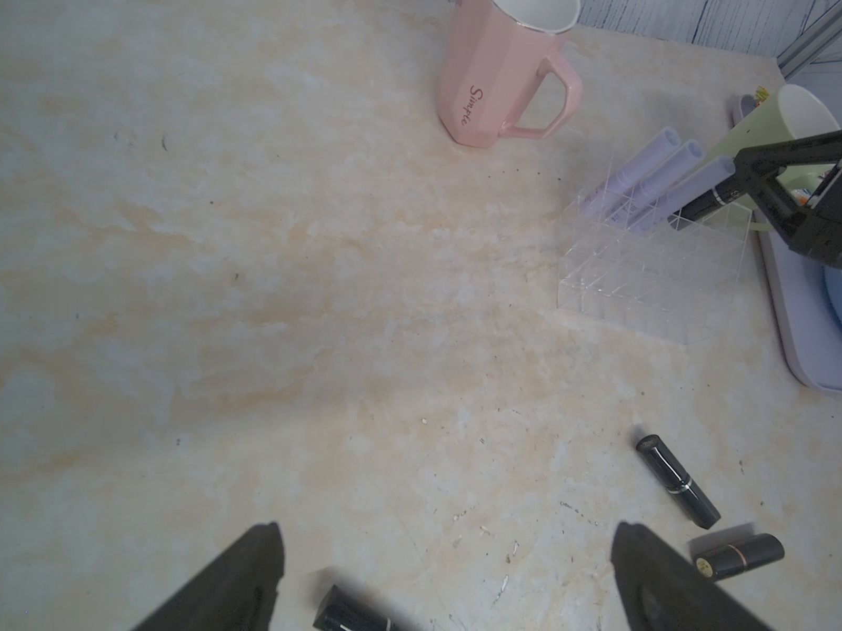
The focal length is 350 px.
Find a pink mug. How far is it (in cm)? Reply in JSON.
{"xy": [507, 40], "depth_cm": 23.3}
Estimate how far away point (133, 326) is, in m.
0.210
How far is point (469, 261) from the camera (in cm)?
29.2
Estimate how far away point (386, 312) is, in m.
0.260
